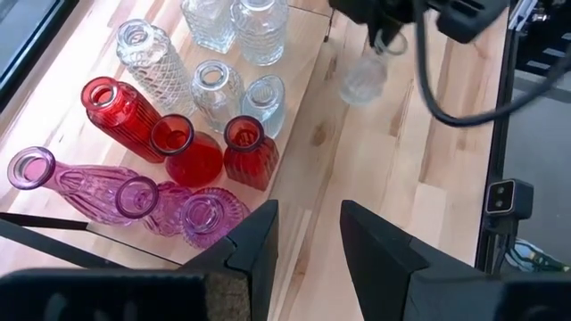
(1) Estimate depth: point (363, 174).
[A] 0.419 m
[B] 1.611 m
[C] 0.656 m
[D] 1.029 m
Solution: [A]
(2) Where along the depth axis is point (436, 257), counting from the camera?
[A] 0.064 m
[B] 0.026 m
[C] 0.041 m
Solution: [A]
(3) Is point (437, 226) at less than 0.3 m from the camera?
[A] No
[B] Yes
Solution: [A]
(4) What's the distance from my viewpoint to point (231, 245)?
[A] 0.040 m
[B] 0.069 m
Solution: [B]
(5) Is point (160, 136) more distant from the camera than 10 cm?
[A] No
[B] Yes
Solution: [B]
